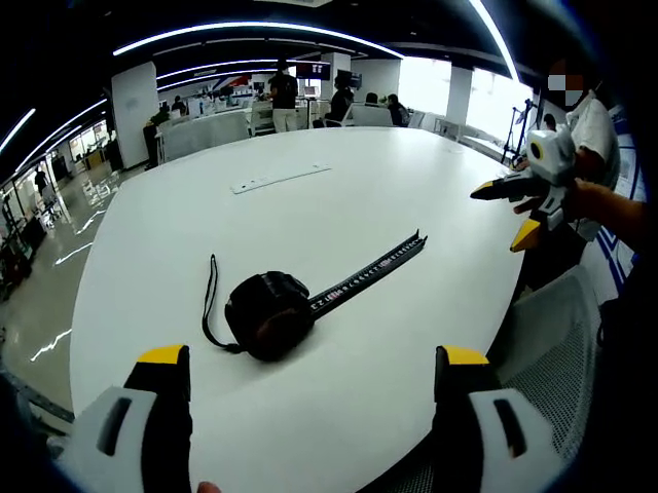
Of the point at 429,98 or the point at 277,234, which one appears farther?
the point at 429,98

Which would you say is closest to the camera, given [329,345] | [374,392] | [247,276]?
[374,392]

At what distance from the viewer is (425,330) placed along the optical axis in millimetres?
241

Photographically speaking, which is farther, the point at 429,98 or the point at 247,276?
the point at 429,98

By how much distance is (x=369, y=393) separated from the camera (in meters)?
0.18

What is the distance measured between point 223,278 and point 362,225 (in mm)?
262

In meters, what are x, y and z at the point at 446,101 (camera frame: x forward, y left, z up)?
(3.834, -3.144, 3.740)

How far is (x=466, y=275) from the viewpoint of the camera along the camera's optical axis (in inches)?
12.24

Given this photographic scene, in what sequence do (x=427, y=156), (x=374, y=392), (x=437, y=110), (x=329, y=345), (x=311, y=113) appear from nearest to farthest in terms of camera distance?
(x=374, y=392), (x=329, y=345), (x=427, y=156), (x=311, y=113), (x=437, y=110)

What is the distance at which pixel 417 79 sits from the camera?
409.3 cm

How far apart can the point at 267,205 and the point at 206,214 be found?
140mm

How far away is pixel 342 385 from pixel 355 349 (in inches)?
1.80

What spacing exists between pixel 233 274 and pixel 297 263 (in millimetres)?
98

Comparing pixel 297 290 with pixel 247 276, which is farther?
pixel 247 276

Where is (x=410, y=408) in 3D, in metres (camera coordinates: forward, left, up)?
(0.168, -0.093, -0.167)

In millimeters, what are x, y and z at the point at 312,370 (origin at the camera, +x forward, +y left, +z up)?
(205, 11, -129)

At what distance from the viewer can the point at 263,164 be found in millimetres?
643

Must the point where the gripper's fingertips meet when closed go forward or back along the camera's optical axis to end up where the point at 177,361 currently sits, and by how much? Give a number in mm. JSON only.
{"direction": "back", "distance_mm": 43}

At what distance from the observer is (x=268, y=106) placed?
102.64 inches

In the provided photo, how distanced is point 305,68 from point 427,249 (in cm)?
377.9

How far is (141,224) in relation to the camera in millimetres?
394

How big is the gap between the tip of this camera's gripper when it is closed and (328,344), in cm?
12.5

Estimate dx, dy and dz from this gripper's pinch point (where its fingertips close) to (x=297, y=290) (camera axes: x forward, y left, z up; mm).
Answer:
(90, 27, 19)

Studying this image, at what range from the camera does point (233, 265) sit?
1.032 feet

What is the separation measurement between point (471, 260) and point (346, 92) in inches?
124.14

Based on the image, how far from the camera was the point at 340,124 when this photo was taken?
267.7 cm

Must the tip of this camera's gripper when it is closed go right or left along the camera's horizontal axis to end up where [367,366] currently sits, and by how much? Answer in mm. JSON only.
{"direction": "right", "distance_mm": 46}
